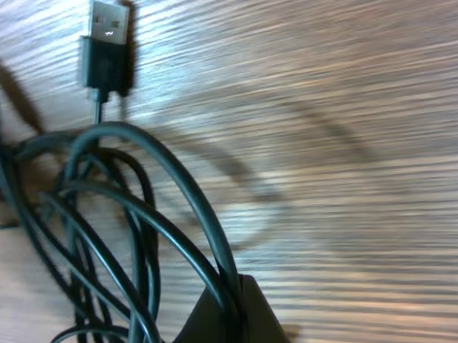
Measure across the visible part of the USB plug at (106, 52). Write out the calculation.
Real size ≈ 1.6 cm
Endpoints: (81, 52), (128, 52)
Apparent size = 128 - 81 = 47 px
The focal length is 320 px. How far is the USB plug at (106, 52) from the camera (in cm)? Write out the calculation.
Distance from the camera = focal length × real size / apparent size = 320 × 1.6 / 47 = 10.9 cm
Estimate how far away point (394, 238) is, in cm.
11.4
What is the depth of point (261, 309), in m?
0.070
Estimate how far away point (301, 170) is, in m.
0.114
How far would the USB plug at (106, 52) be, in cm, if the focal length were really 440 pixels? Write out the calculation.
Distance from the camera = focal length × real size / apparent size = 440 × 1.6 / 47 = 15.0 cm
